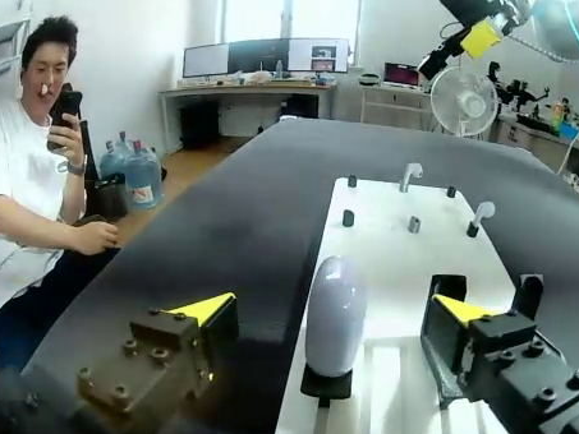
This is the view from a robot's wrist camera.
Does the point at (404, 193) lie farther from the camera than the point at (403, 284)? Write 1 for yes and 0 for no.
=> 1
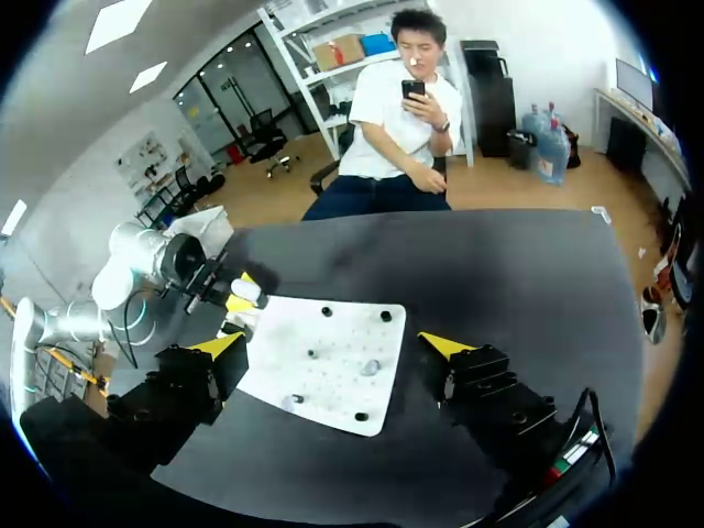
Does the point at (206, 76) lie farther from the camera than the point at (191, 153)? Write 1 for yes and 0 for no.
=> 0
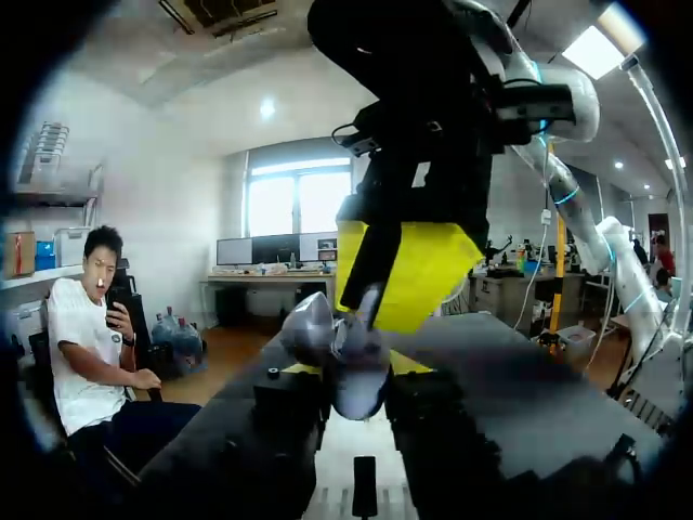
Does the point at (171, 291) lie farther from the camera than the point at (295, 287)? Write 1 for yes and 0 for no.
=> 0
